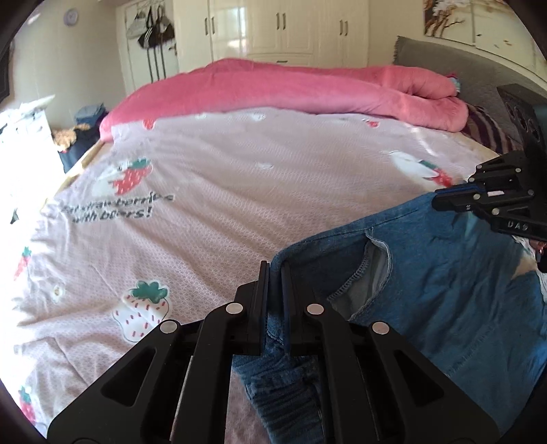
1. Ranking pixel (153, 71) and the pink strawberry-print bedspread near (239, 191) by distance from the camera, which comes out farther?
pixel (153, 71)
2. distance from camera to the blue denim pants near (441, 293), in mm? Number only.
153
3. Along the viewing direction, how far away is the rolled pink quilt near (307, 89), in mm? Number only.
495
